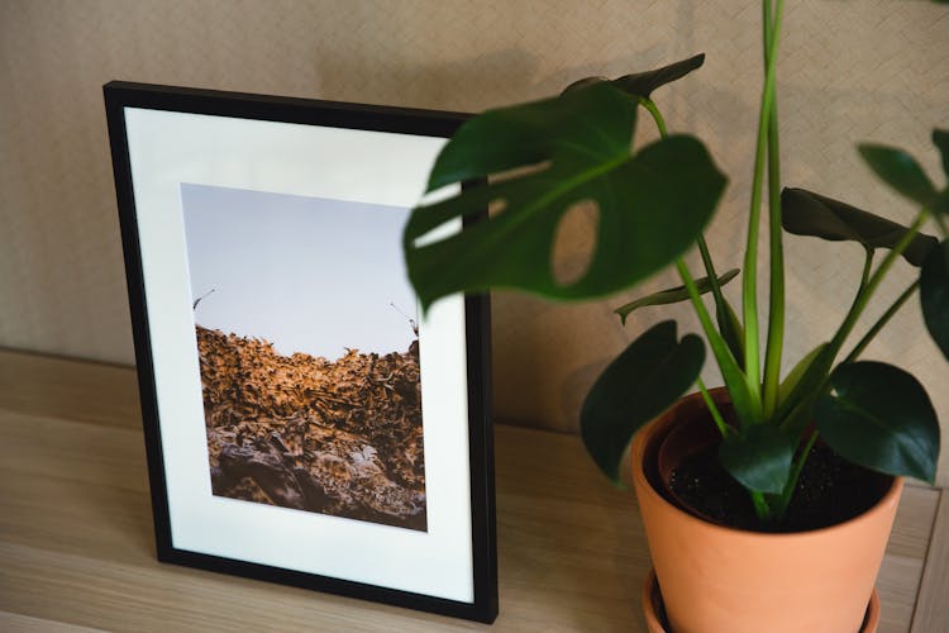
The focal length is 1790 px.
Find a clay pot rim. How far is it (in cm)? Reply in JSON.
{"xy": [719, 528], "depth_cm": 125.3}
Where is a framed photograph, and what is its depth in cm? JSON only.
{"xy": [301, 348], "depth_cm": 140.8}
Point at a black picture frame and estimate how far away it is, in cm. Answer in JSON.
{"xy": [176, 377], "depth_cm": 144.5}
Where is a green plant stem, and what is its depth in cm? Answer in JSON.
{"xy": [700, 238], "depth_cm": 126.7}
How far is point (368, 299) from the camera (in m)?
1.38
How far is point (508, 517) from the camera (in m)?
1.53
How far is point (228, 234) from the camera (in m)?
1.39
